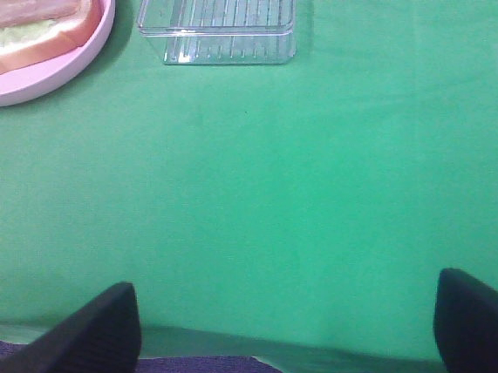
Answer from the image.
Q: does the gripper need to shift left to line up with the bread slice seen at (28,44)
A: yep
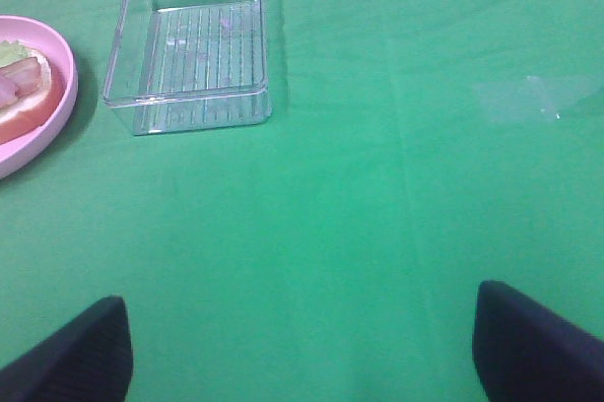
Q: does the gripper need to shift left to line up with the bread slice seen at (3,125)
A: yep
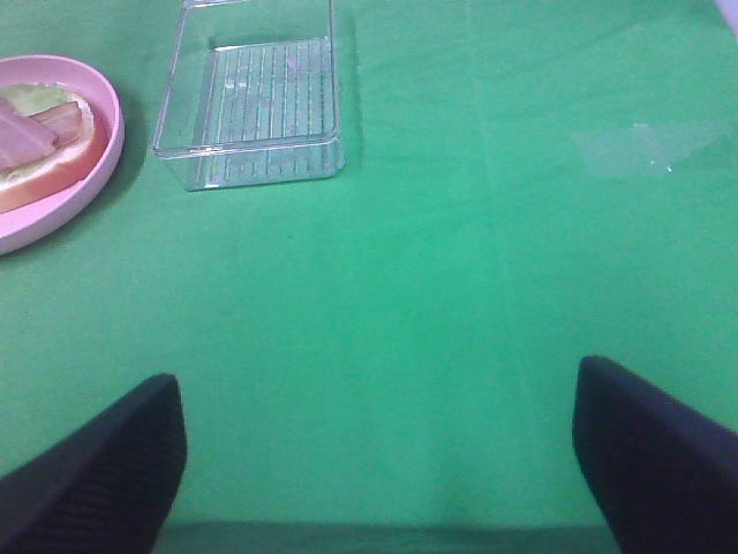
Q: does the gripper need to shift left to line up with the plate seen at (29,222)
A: yep
